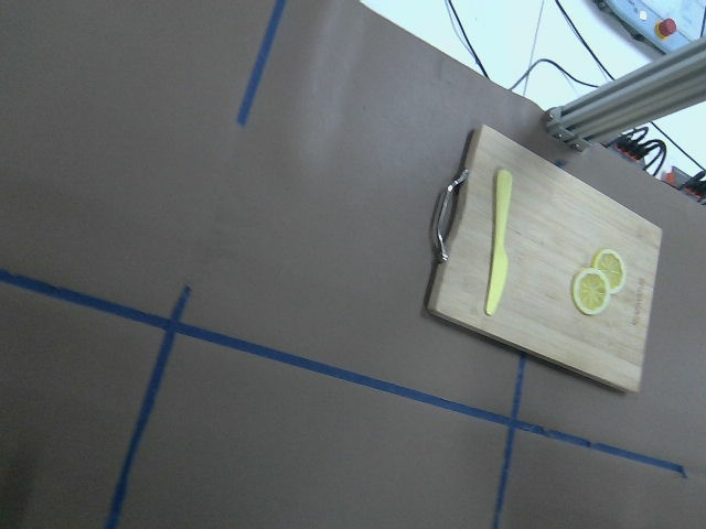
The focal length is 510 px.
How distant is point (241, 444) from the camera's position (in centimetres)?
48.1

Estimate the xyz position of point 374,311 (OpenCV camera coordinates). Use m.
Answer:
(0.022, 0.046, 0.534)

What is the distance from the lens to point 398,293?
54.4 cm

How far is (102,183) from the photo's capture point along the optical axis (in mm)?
489

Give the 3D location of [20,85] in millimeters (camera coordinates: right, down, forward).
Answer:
(-311, -171, 477)

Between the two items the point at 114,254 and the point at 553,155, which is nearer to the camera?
the point at 114,254

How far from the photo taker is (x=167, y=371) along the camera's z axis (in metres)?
0.481

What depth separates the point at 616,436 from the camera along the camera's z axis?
1.873 ft

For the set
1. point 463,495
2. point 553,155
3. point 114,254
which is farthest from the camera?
point 553,155

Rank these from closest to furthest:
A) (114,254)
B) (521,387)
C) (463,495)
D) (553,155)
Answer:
(114,254)
(463,495)
(521,387)
(553,155)

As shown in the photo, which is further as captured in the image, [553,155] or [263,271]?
[553,155]

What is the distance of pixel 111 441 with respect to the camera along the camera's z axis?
452 millimetres

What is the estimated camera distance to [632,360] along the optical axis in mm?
592

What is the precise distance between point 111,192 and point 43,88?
0.379ft

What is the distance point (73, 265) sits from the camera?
18.62 inches

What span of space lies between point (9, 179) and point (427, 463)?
1.582 ft

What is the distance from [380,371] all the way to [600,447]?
0.869ft

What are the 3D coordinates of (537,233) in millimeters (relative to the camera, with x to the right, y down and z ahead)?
(214, -40, 595)

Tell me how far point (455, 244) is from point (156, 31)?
0.377 m

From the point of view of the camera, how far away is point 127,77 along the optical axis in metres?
0.498

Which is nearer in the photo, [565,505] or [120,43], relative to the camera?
[120,43]

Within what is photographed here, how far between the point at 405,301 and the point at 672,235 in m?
0.365

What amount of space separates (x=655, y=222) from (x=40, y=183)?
0.699 m
